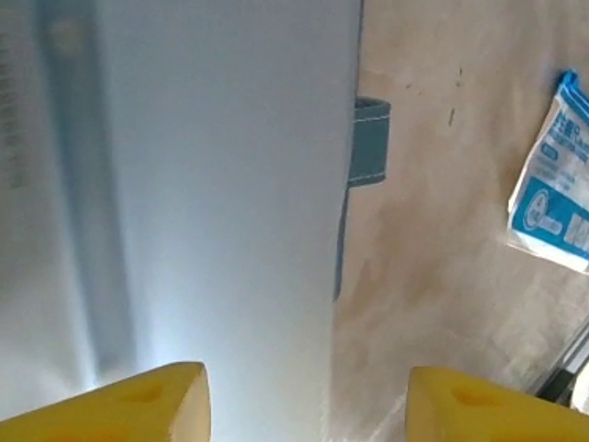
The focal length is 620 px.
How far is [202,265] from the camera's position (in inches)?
5.28

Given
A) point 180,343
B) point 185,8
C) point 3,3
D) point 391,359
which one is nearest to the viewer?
point 3,3

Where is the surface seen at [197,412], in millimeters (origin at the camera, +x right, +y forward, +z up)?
(-13, 89, -27)

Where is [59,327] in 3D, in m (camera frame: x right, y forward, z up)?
(-0.042, 0.113, -0.019)

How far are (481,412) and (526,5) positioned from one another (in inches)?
8.01

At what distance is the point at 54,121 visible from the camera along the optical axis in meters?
0.10

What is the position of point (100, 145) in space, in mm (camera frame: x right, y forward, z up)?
(-33, 105, 13)

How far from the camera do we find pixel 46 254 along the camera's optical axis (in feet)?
0.35

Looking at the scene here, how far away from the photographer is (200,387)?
0.09 m

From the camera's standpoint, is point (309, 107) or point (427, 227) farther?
point (427, 227)

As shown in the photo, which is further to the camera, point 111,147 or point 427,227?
point 427,227

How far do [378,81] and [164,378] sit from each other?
121 millimetres

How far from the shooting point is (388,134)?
0.593ft

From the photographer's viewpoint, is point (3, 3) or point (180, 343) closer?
point (3, 3)

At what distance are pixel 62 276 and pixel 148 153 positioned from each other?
26 millimetres

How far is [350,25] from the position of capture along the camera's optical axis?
141 millimetres

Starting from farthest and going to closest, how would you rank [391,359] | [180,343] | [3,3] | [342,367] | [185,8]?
[391,359] > [342,367] > [180,343] > [185,8] > [3,3]

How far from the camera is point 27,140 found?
0.10 metres

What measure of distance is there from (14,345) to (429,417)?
7.0 cm

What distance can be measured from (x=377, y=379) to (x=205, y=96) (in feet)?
0.51

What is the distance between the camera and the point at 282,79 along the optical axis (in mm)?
130

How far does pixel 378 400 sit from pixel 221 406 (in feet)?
0.32

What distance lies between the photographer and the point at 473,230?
260mm
